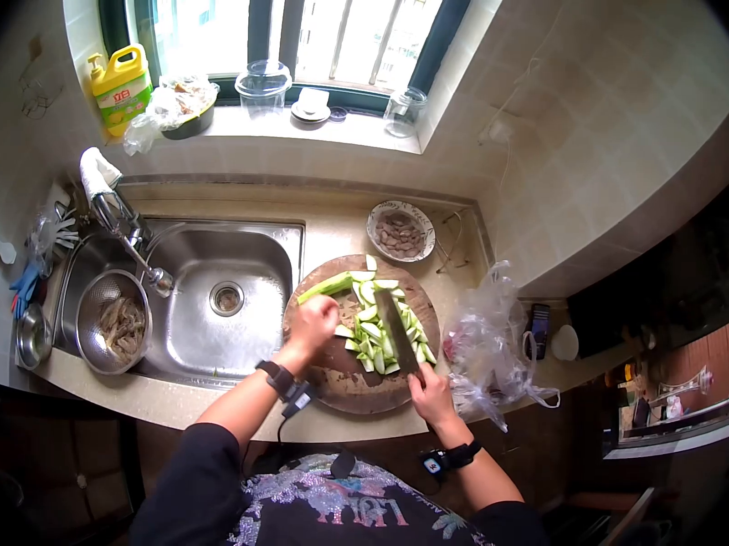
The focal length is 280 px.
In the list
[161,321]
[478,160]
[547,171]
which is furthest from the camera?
[161,321]

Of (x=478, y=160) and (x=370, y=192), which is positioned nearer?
(x=478, y=160)

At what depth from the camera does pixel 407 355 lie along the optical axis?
0.47 m

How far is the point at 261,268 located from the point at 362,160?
45.7cm

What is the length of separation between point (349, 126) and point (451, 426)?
0.64 meters

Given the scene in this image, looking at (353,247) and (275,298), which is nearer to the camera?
(353,247)

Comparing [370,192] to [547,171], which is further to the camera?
[370,192]

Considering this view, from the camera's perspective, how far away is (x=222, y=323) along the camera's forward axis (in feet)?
2.45

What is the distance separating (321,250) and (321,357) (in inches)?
10.35

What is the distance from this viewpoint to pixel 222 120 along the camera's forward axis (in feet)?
1.70

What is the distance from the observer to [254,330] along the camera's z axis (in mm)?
762

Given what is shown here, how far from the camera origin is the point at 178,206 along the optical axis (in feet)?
2.10

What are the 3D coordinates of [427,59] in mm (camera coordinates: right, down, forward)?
(139, -470, 473)

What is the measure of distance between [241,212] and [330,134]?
12.36 inches

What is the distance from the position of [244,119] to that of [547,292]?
921 mm

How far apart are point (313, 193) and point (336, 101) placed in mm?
240

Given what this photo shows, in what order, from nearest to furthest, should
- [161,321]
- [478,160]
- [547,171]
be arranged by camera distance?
[547,171] → [478,160] → [161,321]

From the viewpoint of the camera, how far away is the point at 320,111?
0.56 meters

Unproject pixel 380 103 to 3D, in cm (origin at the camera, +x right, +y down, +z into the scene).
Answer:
(3.6, -39.3, 56.6)

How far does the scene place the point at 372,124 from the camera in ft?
1.96

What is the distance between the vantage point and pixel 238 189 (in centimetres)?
64.7

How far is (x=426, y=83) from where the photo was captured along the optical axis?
52.7cm

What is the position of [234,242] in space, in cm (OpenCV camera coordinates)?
(-41.9, -9.4, 82.9)
